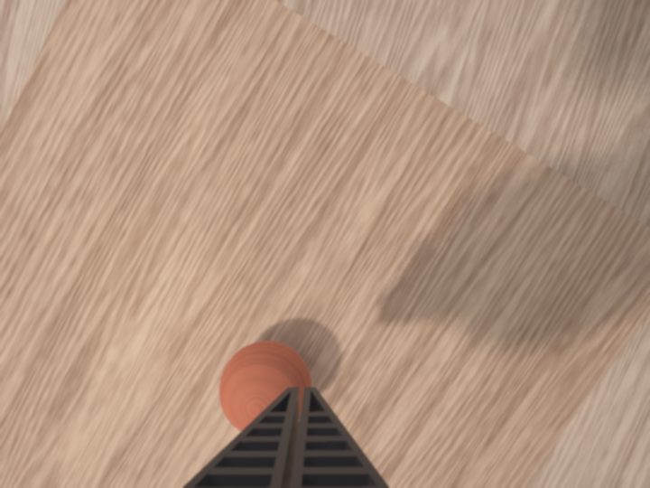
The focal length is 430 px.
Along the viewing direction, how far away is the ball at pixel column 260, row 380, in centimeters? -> 18.1 centimeters
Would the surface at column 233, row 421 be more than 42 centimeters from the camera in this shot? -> no
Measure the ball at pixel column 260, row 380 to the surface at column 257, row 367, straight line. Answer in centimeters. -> 0.6 centimeters
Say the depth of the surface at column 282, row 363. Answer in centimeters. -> 18.7 centimeters
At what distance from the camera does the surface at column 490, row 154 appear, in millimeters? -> 205 millimeters
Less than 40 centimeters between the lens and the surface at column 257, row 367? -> yes
